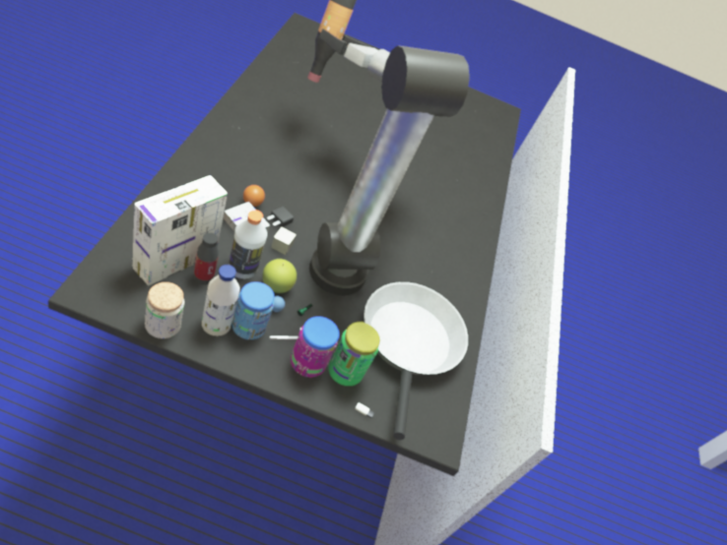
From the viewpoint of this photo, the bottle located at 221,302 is 1.18m away.
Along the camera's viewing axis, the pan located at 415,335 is 1.41m out.
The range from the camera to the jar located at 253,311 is 1.20m.
